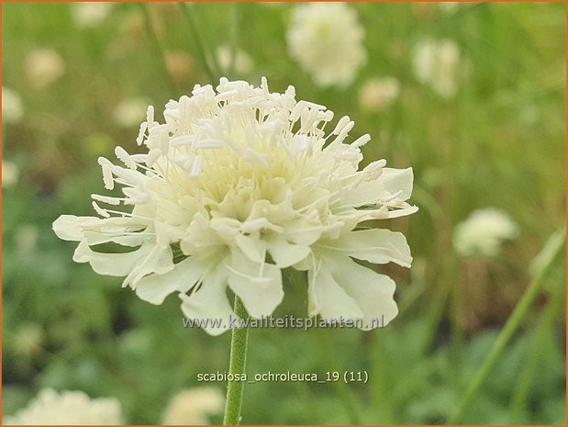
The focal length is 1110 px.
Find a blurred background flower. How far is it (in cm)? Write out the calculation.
Pixel: (484, 232)
Edge pixels: (453, 245), (513, 221)
Apparent size = √((513 - 453)² + (245 - 221)²) = 65 px
Actual size ≈ 2.8 cm
Depth = focal length × actual size / apparent size = 1110 × 2.8 / 65 = 47.8 cm
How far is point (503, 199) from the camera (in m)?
0.607
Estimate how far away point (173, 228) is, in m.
0.231
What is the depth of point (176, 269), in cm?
23.2
